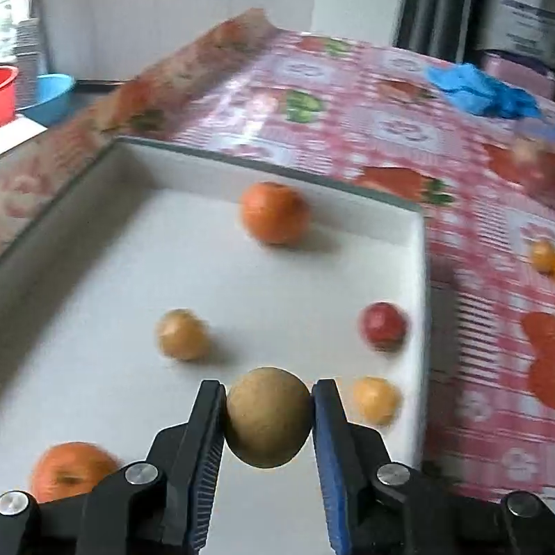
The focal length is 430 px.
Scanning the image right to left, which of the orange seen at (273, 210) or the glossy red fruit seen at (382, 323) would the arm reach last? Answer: The orange.
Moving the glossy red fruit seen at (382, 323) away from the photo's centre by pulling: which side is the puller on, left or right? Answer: Right.
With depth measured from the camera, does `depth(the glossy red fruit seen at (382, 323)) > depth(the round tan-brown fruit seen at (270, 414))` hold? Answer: Yes.
